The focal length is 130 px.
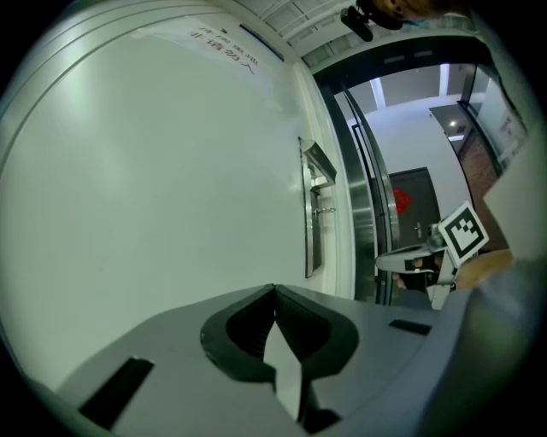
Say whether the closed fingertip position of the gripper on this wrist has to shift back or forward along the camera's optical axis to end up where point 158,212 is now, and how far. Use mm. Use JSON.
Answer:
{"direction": "back", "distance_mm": 23}

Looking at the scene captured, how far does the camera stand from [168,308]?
0.08 meters

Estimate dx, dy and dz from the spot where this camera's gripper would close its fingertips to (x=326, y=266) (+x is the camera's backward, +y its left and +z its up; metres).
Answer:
(-0.180, -0.116, -0.063)

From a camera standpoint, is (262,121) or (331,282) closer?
(262,121)

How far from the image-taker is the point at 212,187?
127mm

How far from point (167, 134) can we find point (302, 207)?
24.4 centimetres

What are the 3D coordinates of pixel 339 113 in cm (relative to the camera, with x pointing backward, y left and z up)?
(-66.7, -43.4, 70.6)

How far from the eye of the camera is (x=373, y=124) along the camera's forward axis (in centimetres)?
323.6

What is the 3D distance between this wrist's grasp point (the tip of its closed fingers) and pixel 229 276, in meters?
0.06

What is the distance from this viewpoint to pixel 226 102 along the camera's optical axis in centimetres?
14.8

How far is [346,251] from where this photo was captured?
32.1 cm

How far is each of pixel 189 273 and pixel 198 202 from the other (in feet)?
0.22

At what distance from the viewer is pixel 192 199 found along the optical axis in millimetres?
111

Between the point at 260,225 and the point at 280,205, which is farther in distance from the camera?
the point at 280,205

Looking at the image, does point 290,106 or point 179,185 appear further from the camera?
point 290,106

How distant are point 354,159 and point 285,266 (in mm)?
678

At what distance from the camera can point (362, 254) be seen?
48.8 centimetres

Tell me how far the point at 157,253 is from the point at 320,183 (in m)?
0.29

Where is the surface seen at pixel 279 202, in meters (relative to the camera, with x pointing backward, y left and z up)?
(-0.207, -0.008, 0.026)

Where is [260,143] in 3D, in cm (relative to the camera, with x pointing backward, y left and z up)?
(-19.1, 2.4, 12.2)

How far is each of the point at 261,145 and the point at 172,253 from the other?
0.19 meters

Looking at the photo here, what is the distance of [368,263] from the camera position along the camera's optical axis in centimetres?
46.9

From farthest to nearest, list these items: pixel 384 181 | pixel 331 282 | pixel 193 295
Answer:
pixel 384 181
pixel 331 282
pixel 193 295

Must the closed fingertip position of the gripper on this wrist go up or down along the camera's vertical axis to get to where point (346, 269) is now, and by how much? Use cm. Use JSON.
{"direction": "down", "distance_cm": 8.4}

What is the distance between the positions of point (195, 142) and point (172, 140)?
2.5 cm

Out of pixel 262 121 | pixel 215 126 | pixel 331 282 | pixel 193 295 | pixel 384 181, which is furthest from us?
pixel 384 181

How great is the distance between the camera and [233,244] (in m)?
0.14
